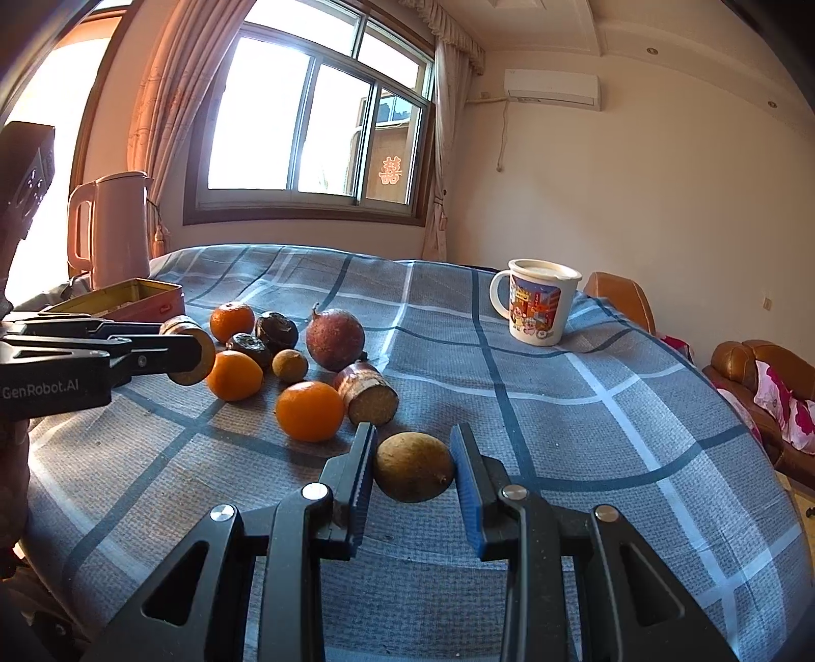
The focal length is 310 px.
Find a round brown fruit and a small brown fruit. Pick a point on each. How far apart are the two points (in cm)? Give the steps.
Round brown fruit: pixel (244, 343), depth: about 22.2 cm
Small brown fruit: pixel (290, 366), depth: about 21.8 cm
Difference across the image: about 4.6 cm
Depth difference = 22.2 - 21.8 = 0.4 cm
Distance = sqrt(difference across the image^2 + depth difference^2) = sqrt(4.6^2 + 0.4^2) = 4.6 cm
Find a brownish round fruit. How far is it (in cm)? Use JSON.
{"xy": [414, 467], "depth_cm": 9.7}
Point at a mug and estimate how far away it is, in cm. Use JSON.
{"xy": [541, 288], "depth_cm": 34.0}
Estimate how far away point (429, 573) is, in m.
0.105
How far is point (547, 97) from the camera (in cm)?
167.5
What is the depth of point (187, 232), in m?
0.989
